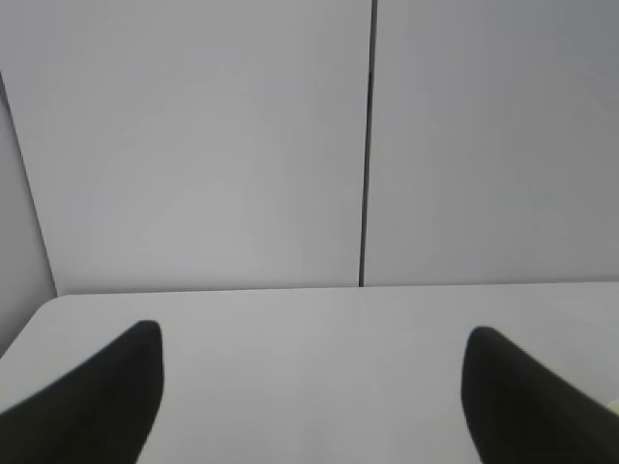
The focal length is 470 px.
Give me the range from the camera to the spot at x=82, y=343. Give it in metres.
about 0.514 metres
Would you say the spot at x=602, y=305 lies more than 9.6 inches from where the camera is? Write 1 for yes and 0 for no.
1
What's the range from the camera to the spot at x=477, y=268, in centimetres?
about 61.9 centimetres
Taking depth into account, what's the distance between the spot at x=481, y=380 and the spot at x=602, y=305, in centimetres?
about 57.8 centimetres
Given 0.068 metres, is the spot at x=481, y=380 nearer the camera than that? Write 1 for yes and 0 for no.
0
